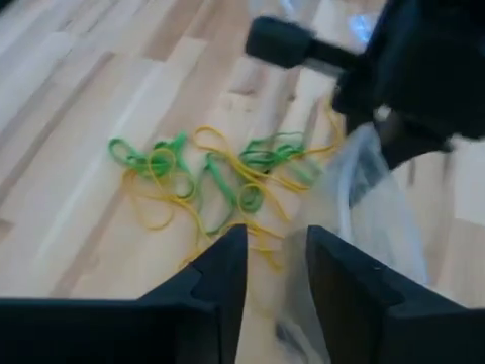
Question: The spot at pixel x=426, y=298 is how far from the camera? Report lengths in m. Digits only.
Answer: 0.060

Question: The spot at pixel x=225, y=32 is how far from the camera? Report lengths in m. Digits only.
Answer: 0.441

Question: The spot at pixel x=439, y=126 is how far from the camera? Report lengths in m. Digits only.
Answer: 0.130

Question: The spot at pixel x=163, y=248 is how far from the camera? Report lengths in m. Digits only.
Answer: 0.297

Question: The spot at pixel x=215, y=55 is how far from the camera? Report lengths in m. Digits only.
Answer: 0.420

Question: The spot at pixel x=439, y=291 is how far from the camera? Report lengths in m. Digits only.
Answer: 0.270

